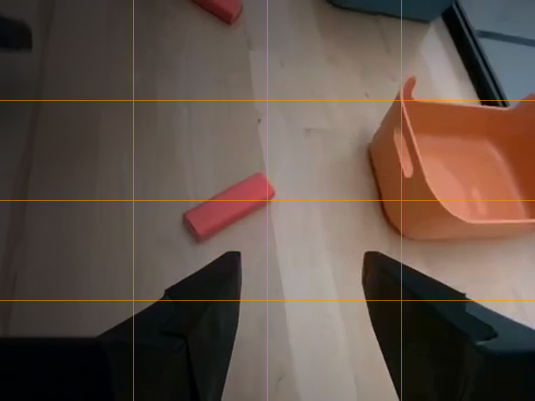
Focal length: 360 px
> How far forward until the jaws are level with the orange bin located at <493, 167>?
30 cm
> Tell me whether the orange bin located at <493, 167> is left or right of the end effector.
Right
